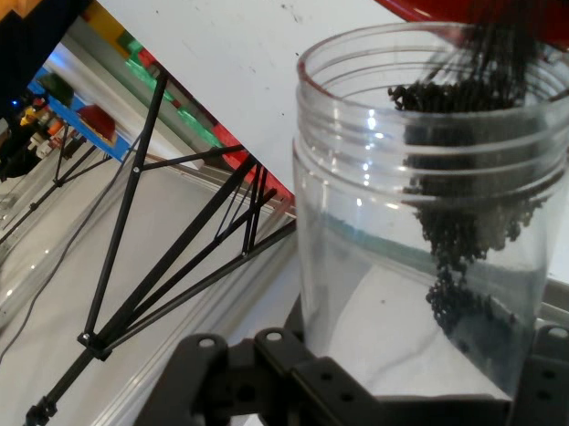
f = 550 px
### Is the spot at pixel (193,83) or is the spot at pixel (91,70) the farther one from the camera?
the spot at pixel (91,70)

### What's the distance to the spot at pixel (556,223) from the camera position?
approx. 0.37 metres

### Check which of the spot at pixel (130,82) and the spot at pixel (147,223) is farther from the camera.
the spot at pixel (147,223)

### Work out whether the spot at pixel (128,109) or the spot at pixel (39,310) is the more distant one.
the spot at pixel (39,310)

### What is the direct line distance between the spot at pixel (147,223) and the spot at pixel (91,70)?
approx. 1.00 metres

